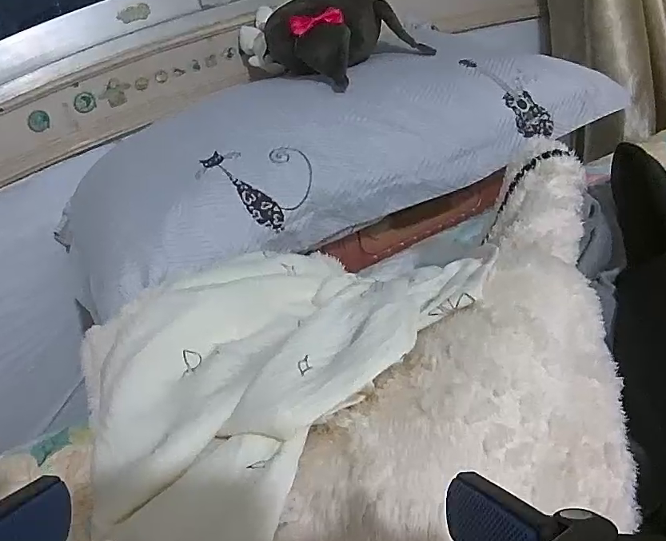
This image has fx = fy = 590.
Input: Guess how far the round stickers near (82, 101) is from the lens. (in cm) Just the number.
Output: 82
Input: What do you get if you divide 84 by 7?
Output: Dividing 84 by 7 gives 12.
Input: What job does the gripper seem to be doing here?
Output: It may be tidying the bed or handling the cloth, though the photo doesn't make the task certain.
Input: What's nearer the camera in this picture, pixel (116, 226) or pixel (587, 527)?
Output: pixel (587, 527)
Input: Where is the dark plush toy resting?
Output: On top of the pillow
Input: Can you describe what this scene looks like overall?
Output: It looks like a bed with a pale pillow printed with dark, patterned cats, set against a headboard or ledge with small decorations. A cream cloth with small line drawings and a fluffy cream item lie in front of the pillow. Dark gripper fingers show at the bottom edge of the view.
